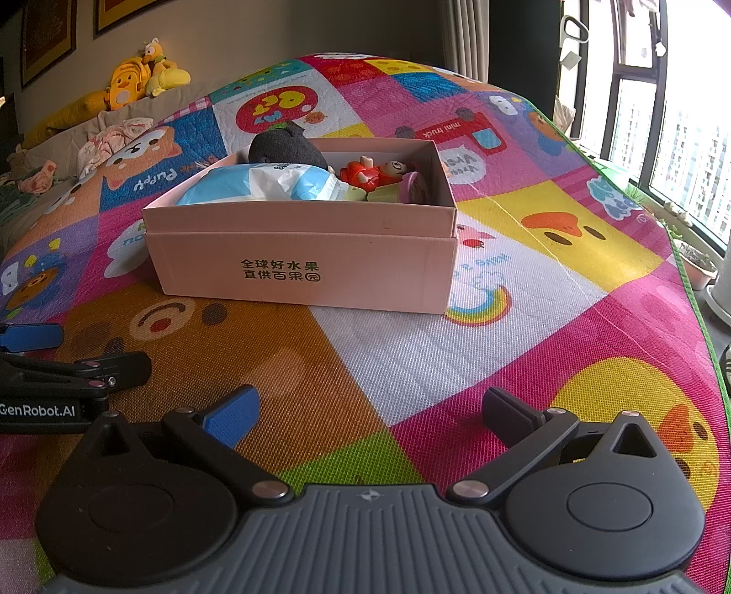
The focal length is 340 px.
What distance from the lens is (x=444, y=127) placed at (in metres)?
0.43

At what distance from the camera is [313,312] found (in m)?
0.21

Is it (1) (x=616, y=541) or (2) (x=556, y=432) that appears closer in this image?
(1) (x=616, y=541)

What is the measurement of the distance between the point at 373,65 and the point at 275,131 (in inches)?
14.50

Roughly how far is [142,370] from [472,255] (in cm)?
24.0

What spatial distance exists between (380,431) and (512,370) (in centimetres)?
7.7

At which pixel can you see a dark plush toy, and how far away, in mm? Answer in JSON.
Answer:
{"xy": [286, 149], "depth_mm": 271}

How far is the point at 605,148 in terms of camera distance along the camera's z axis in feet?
7.59

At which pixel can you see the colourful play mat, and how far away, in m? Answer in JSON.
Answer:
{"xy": [411, 347], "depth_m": 0.182}

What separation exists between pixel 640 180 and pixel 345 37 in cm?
234.4

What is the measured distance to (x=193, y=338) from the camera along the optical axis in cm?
18.7

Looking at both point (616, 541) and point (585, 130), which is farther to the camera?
point (585, 130)

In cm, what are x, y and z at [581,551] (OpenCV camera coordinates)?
(3.3, 3.8, 3.5)

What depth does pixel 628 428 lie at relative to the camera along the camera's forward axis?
0.07m

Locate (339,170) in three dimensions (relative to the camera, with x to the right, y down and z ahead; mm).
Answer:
(-30, -134, 313)

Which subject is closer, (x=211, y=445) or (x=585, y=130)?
(x=211, y=445)

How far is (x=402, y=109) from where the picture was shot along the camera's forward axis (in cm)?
44.2

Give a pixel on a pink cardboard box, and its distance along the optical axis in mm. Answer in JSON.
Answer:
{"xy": [302, 270], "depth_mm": 192}

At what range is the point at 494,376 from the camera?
0.16 metres

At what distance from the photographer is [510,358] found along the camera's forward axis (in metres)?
0.17
